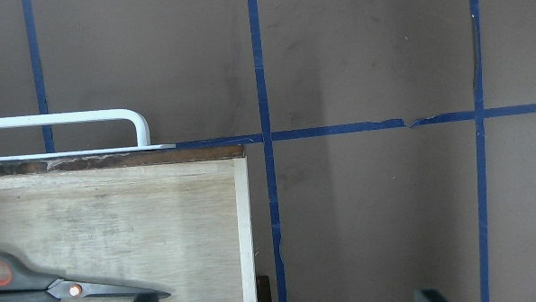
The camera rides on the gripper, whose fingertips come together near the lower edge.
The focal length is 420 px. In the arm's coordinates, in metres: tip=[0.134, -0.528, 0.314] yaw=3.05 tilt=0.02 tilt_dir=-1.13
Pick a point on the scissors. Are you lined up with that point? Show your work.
Scissors: pixel (53, 295)
Spot straight below the gripper: (267, 177)
Gap right in the picture ≈ -0.185 m
Gap up in the picture ≈ -0.078 m
Picture right, in the arm's axes = (cos(yaw), sin(yaw)) = (cos(3.05), sin(3.05)) = (-0.996, 0.091)
Picture up, in the arm's axes = (-sin(yaw), cos(yaw)) = (-0.091, -0.996)
Move = gap right × picture right + gap up × picture up = -0.185 × (-0.996, 0.091) + (-0.078) × (-0.091, -0.996) = (0.191, 0.061) m
New position = tip + move = (0.134, -0.528) + (0.191, 0.061) = (0.325, -0.467) m
Distance to move = √(0.191² + 0.061²) = 0.201 m
Lined up (within 0.02 m)? 0.201 ≥ 0.02, so no
